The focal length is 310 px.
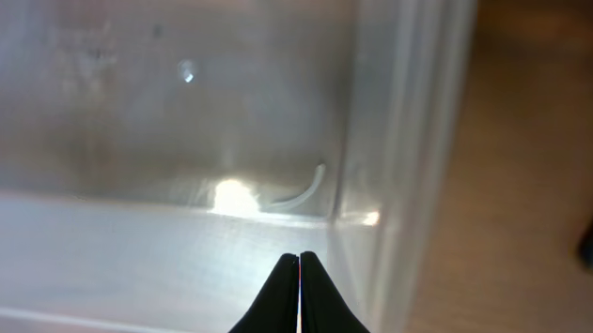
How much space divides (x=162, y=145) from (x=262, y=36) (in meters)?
0.084

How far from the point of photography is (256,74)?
16.1cm

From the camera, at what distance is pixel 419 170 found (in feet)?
0.535

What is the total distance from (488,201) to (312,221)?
95 mm

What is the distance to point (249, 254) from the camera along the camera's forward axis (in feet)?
0.604

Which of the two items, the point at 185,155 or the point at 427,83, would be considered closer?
the point at 427,83

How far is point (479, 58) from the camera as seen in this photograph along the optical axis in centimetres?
14.9

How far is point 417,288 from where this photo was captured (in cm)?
17.8

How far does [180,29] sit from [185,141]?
60 millimetres

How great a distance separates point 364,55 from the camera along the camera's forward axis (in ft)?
0.504

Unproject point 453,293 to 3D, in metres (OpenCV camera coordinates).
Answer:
(0.091, 0.073, 0.176)

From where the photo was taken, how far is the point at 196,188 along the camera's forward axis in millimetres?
178

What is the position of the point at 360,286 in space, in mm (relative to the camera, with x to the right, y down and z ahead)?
(38, 71, 181)

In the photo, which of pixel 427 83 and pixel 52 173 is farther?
pixel 52 173

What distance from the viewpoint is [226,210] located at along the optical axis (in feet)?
0.589

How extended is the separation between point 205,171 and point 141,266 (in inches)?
3.14

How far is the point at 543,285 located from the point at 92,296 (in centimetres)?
27.8

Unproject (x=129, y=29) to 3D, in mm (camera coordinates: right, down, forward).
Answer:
(-90, -74, 162)

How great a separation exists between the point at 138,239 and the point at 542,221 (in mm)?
233

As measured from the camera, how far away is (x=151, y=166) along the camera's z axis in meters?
0.178
